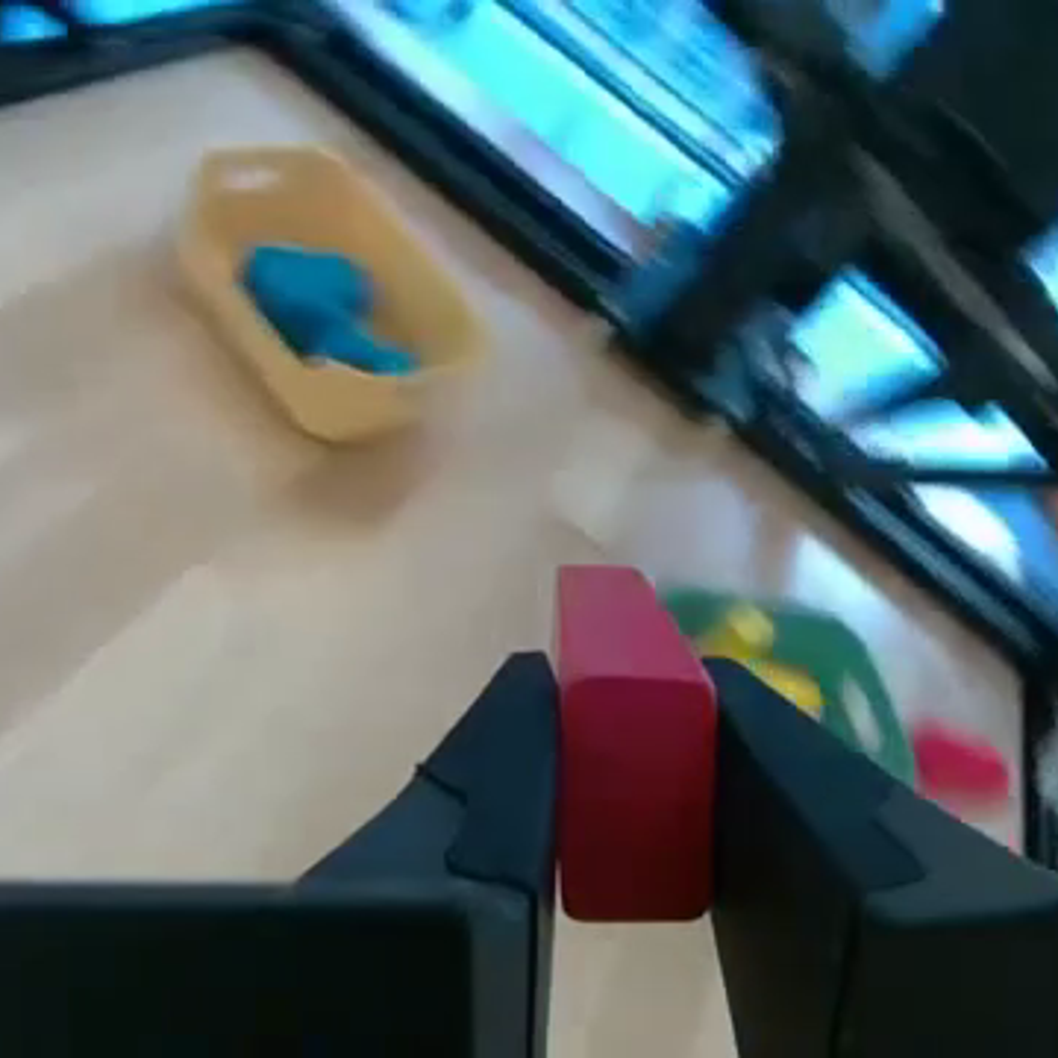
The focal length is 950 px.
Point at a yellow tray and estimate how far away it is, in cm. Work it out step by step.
Location: (286, 195)
Opposite edges: (209, 155), (421, 410)
Size in the image = √((421 - 209)² + (410 - 155)²) = 332 px
Physical size ≈ 16.3 cm
Depth = focal length · physical size / size in the image = 950 · 16.3 / 332 = 46.6 cm
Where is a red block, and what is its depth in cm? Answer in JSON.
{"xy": [633, 677], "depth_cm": 8.8}
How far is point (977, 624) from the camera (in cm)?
69.9
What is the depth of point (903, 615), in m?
0.66
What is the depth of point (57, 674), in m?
0.34
